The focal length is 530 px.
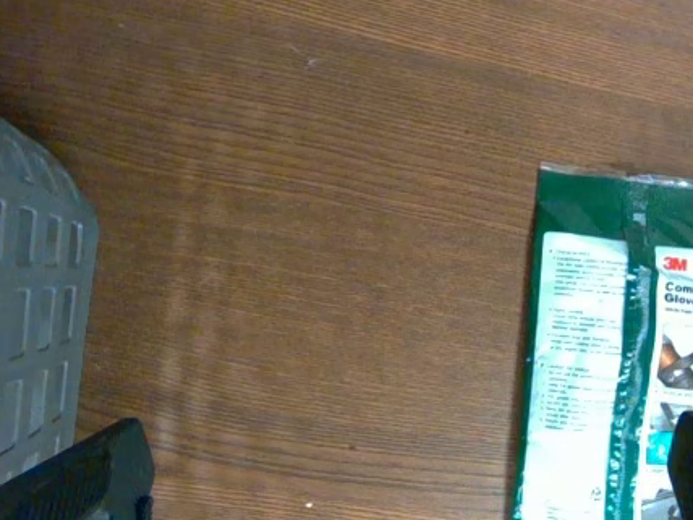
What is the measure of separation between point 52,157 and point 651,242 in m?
0.353

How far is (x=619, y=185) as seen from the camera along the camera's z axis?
1.033 ft

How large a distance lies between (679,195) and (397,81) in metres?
0.193

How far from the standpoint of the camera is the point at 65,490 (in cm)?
7.7

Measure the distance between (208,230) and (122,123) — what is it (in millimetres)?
81

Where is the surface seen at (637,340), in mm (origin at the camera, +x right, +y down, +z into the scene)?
(175, 49, 296)

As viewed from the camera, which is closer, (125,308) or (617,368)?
(617,368)

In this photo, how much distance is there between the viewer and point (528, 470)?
1.000 feet

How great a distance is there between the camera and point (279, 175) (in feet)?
1.067

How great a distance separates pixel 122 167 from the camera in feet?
1.075

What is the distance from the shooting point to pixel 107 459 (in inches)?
3.40

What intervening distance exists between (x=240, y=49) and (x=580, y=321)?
263 mm

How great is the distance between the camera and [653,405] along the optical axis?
0.965 feet

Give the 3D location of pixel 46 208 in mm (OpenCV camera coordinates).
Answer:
(-134, -23, 255)

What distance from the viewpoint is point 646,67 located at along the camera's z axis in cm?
32.2

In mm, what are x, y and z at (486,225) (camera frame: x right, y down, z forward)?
(88, -21, 321)

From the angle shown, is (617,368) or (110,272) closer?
(617,368)

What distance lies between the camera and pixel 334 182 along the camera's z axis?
32.4cm

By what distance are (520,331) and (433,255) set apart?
73mm

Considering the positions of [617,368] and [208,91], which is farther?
[208,91]

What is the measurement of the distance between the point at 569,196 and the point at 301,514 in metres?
0.253
